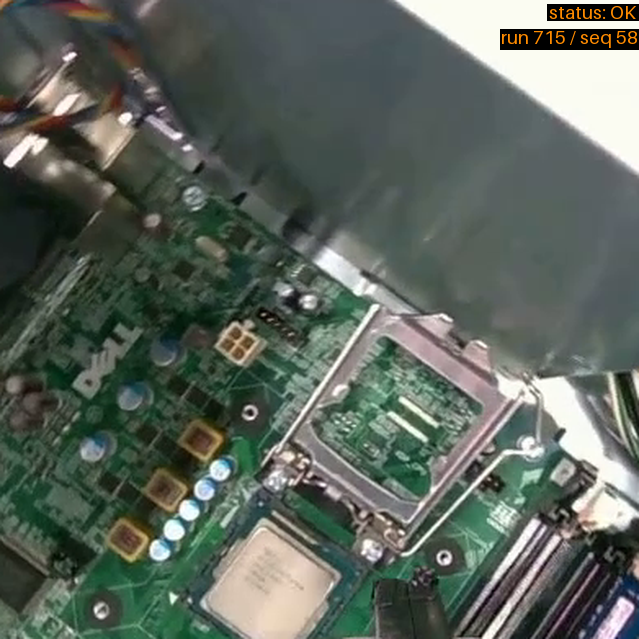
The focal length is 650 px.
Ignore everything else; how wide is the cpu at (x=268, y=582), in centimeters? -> 3.4
